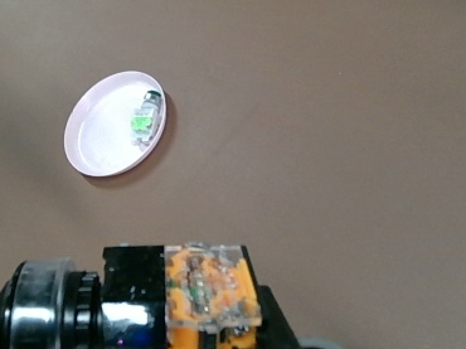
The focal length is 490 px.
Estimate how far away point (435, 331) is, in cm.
46.2
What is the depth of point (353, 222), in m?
0.55
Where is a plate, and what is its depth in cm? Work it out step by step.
Pixel: (101, 150)
Endpoints: (74, 166), (158, 82)
Apparent size = √((158 - 74)² + (166 - 82)²) = 119 px
True size ≈ 18.4 cm
Depth = focal length × true size / apparent size = 490 × 18.4 / 119 = 75.8 cm
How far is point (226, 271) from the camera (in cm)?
14.1
